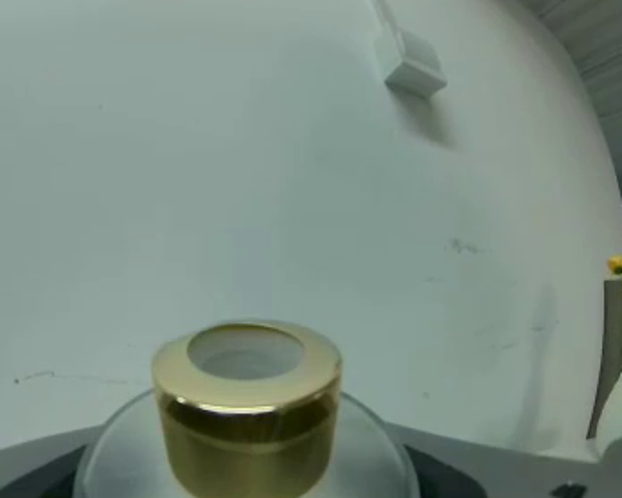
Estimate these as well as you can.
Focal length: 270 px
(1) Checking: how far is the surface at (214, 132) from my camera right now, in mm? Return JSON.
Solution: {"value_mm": 244}
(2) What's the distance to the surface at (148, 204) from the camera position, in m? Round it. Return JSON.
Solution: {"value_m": 0.21}
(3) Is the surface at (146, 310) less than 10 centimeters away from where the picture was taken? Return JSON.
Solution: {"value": false}
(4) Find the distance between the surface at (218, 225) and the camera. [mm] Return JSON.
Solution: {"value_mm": 231}
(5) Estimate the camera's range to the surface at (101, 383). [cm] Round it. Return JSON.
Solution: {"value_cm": 16}
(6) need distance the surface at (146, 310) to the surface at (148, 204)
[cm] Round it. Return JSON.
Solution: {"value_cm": 9}
